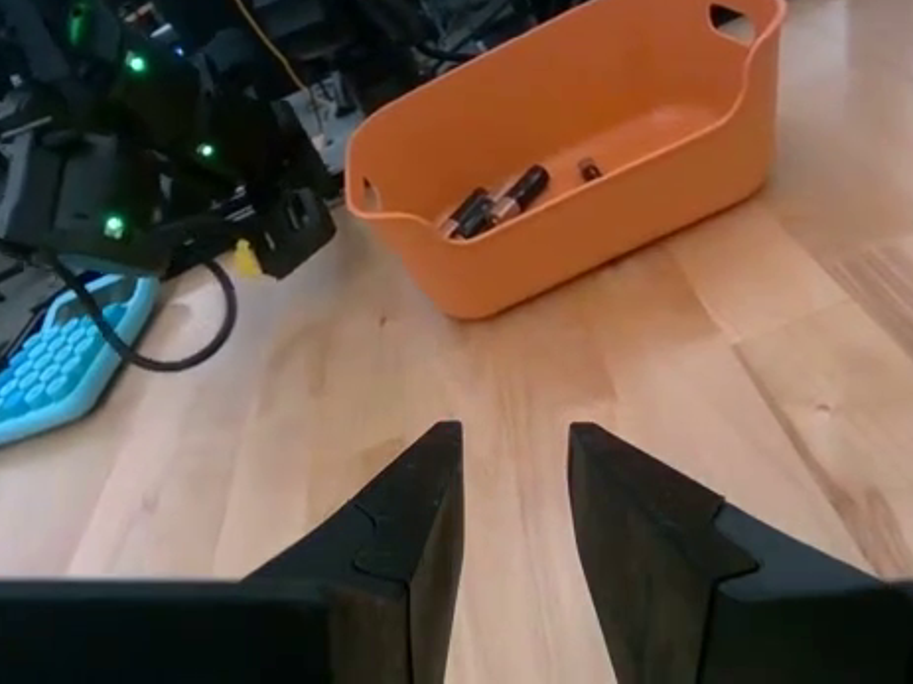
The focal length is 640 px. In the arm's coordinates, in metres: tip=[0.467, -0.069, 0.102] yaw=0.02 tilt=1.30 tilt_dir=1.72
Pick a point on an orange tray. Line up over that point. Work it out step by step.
Orange tray: pixel (574, 142)
Where the gripper would land: below the image
Error right in the image: about 0.023 m
Error up in the image: about 0.311 m
Image right, in the arm's axes = (cos(yaw), sin(yaw)) = (cos(0.02), sin(0.02)) = (1.000, 0.020)
Image up, in the arm's axes = (-sin(yaw), cos(yaw)) = (-0.020, 1.000)
Move = error right * image right + error up * image up = 0.023 * (1.000, 0.020) + 0.311 * (-0.020, 1.000) = (0.017, 0.311) m
Goal = tip + move = (0.467, -0.069) + (0.017, 0.311) = (0.484, 0.242) m
Length of the move = sqrt(0.017^2 + 0.311^2) = 0.311 m
Lined up to begin with (within 0.02 m)? 0.311 >= 0.02, so no
